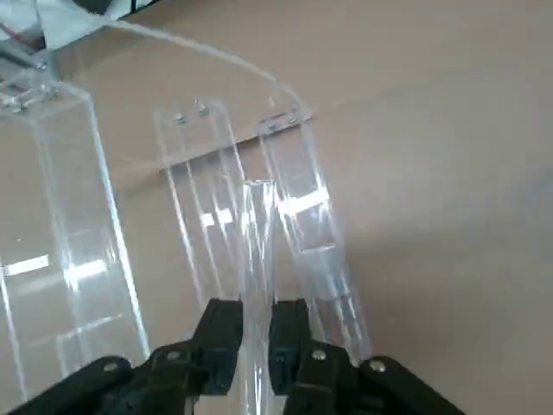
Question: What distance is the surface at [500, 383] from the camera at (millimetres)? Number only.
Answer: 280

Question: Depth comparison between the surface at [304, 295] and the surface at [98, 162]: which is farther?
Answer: surface at [98, 162]

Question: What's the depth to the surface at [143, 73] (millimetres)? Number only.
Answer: 367

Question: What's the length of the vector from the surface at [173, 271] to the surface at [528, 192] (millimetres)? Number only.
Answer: 340

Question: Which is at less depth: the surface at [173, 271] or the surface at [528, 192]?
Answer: surface at [528, 192]

